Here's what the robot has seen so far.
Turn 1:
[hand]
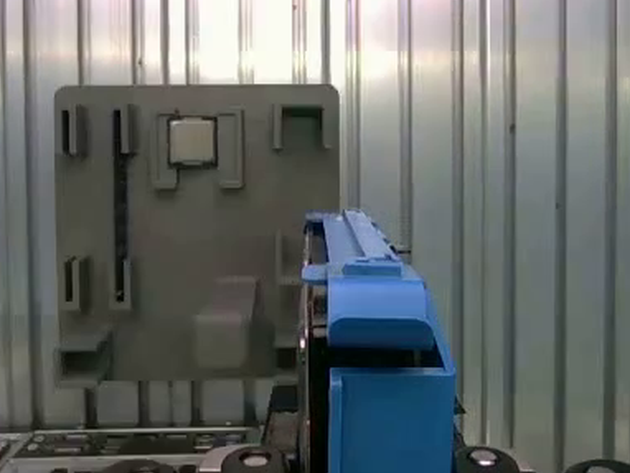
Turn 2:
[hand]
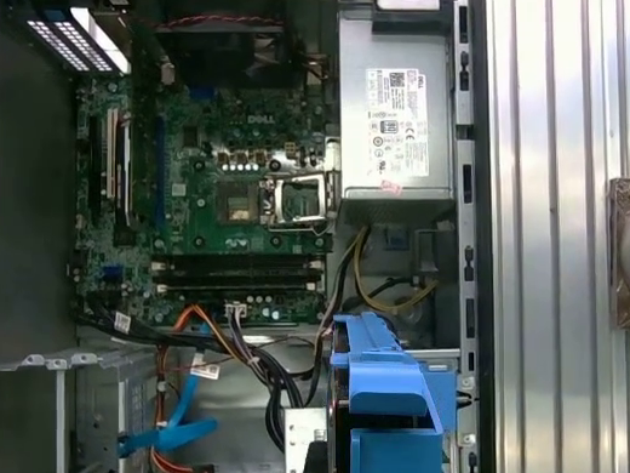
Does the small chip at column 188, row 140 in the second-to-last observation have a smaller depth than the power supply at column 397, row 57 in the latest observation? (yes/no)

no

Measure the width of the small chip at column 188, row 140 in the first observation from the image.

1.3 in

